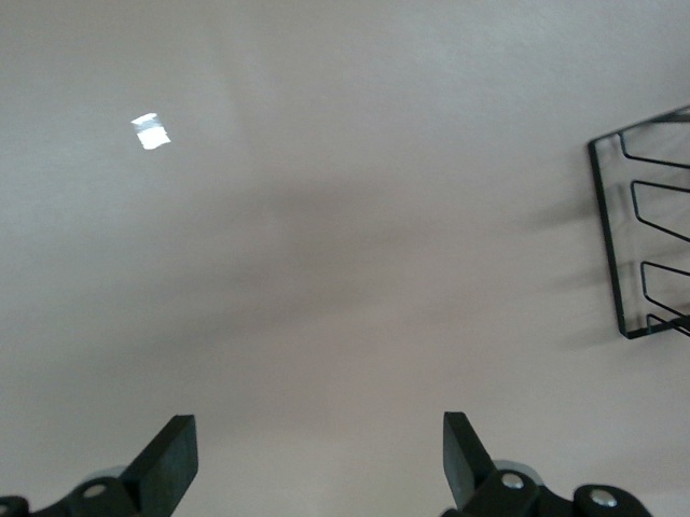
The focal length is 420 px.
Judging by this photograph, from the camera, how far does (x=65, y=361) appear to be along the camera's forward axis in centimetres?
50.8

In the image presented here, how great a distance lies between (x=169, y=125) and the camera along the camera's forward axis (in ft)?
1.356

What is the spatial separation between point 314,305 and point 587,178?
0.312 m

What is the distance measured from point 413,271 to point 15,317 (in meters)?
0.469

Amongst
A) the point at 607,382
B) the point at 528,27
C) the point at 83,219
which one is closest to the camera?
the point at 528,27

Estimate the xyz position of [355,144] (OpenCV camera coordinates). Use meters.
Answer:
(0.007, -0.117, 0.413)

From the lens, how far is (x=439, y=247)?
44.3cm

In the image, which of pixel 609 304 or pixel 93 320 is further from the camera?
pixel 93 320

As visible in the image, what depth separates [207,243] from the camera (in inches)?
17.77

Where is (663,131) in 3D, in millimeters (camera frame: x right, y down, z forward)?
(302, -126, 397)

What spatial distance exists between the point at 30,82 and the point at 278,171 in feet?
0.834

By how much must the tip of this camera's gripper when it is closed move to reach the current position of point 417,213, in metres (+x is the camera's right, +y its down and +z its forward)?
(0.082, -0.113, 0.268)

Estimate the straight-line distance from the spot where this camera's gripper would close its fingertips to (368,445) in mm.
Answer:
404

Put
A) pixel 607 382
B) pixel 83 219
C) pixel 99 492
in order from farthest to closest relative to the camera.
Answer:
pixel 607 382
pixel 83 219
pixel 99 492

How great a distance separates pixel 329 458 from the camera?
0.538 meters

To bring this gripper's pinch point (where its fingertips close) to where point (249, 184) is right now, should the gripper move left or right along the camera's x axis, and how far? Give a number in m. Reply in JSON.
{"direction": "left", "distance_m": 0.091}

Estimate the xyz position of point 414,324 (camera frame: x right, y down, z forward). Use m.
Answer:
(0.075, 0.070, 0.473)

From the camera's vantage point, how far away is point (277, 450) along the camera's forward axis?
53.8 cm

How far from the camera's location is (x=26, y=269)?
47.0cm

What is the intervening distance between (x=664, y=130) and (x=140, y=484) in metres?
0.494

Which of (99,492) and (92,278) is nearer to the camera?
(99,492)

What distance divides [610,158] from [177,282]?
0.470 meters

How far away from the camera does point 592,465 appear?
1.723 feet

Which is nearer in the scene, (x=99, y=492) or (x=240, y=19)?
(x=99, y=492)

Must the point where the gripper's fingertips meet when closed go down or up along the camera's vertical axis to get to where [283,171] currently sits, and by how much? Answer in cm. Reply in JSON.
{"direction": "up", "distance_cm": 15.5}

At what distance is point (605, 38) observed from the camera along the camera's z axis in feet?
1.228

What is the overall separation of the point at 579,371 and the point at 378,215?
29.9 cm
